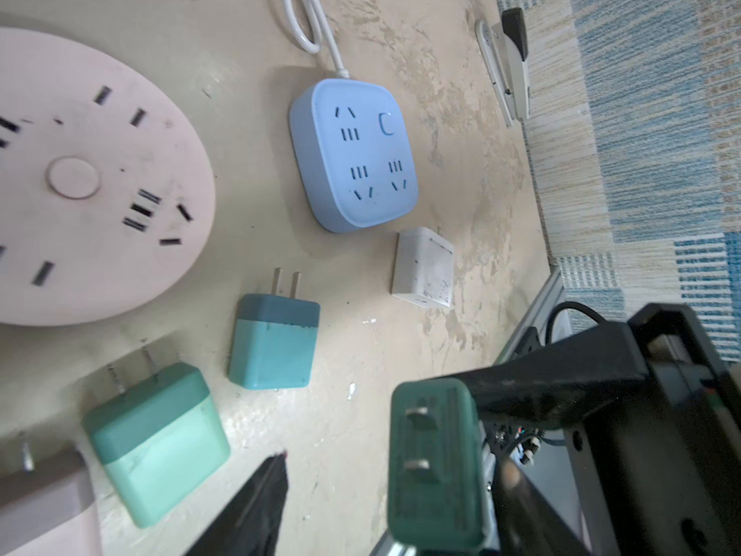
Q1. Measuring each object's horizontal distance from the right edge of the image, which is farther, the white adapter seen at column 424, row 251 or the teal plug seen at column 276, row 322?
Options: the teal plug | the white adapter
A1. the teal plug

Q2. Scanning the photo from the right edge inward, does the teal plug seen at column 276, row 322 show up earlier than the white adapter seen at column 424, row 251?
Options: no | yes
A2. no

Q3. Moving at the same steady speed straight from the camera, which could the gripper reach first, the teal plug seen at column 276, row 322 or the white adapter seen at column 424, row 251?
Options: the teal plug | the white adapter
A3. the teal plug

